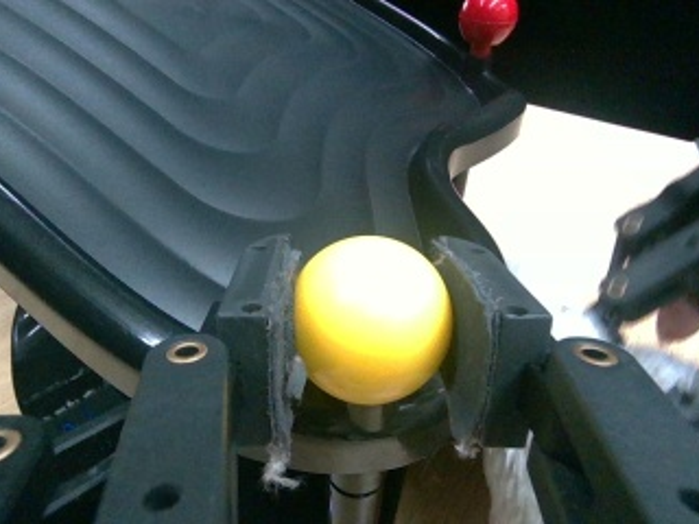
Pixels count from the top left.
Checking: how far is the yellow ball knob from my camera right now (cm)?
about 8.4 cm
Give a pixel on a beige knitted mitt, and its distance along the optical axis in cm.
can't see any beige knitted mitt
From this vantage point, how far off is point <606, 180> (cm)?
about 42.3 cm
